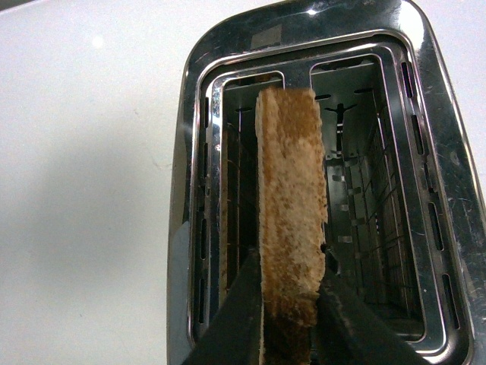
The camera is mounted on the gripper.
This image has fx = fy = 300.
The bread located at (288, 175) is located 3.1 centimetres from the end effector's fingertips.
